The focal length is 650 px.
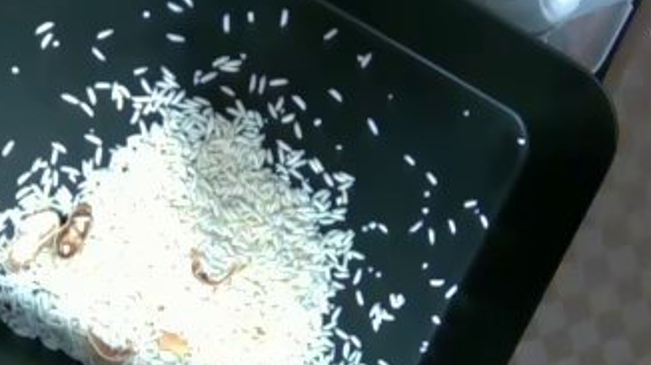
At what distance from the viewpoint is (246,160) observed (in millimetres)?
251

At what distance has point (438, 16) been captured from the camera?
0.249 meters

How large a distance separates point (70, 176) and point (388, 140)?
0.124 meters

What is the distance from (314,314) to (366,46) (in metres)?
0.107

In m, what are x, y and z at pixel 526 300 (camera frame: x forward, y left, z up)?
(0.246, -0.072, -0.044)

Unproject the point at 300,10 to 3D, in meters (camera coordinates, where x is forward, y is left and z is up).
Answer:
(0.259, 0.011, 0.065)

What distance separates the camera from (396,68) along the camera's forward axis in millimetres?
268

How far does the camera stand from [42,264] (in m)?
0.230

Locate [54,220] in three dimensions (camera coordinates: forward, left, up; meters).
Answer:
(0.232, 0.101, -0.014)

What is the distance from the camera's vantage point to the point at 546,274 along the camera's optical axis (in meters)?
0.245

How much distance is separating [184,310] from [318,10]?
12.6 centimetres

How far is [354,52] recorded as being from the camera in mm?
264

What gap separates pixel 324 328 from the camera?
10.10 inches

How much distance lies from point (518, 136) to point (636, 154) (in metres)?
0.053

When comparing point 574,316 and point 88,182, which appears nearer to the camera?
point 88,182

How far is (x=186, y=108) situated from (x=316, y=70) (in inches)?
2.07

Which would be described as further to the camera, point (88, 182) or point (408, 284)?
point (408, 284)

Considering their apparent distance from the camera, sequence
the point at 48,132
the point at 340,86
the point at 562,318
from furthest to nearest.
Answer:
the point at 562,318, the point at 340,86, the point at 48,132

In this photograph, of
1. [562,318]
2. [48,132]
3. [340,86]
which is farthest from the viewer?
[562,318]

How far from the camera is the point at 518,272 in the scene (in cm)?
25.7

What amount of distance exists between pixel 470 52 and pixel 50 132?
0.160 meters

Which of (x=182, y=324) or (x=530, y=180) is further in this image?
(x=530, y=180)

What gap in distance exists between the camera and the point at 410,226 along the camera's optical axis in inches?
10.54
